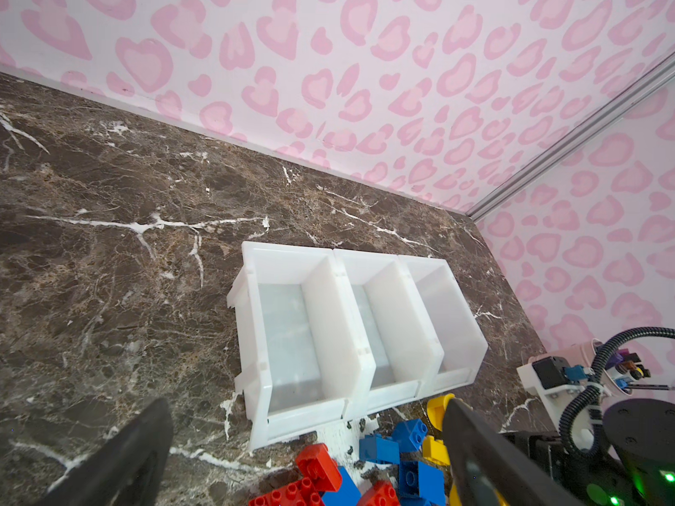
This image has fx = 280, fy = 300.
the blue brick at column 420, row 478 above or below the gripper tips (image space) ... below
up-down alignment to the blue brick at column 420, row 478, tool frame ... 264 mm down
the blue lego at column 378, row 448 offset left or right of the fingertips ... 80 mm to the right
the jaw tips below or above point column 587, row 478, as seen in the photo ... above
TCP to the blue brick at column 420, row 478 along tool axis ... 112 mm
